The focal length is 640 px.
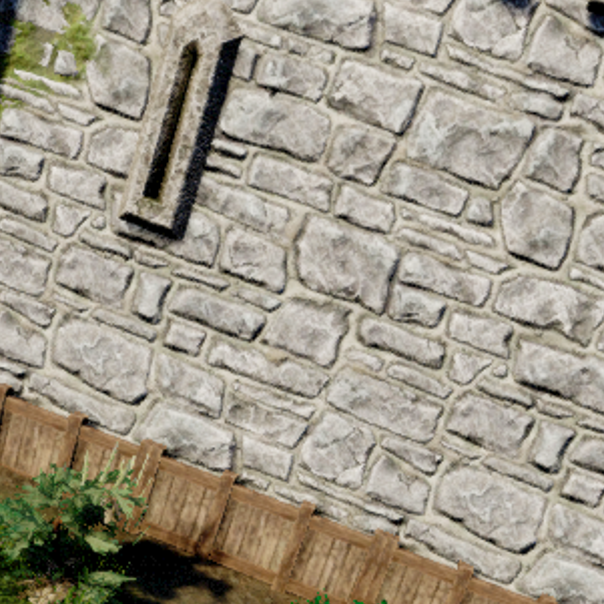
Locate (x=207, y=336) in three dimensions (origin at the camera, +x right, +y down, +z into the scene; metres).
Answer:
(-1.09, 0.47, 7.84)

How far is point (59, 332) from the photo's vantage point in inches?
325

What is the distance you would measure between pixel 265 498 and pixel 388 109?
4.60 metres

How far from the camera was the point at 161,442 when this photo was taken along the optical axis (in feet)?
26.1

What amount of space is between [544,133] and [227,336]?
417cm

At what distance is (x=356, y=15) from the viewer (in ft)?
24.7

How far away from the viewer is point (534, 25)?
280 inches

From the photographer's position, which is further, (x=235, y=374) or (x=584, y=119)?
(x=235, y=374)

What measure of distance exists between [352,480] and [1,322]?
4748mm

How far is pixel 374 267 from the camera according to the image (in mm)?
7412

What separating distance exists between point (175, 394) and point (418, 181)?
3773mm

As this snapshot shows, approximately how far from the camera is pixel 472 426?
7.11m

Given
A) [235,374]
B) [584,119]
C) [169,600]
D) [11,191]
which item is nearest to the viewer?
[169,600]

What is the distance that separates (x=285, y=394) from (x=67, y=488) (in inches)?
103

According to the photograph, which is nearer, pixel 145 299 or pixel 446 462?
pixel 446 462

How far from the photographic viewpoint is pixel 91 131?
819 centimetres

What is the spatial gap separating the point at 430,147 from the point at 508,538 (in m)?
4.52

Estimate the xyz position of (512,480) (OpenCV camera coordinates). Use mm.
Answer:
(2448, 2077, 6986)

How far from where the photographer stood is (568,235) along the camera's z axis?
22.8ft

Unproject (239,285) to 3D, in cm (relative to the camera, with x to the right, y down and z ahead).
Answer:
(-69, -12, 776)

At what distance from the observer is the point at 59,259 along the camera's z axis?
8.26m

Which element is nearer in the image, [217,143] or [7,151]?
[217,143]

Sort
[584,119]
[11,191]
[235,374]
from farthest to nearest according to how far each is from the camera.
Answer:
[11,191] > [235,374] > [584,119]
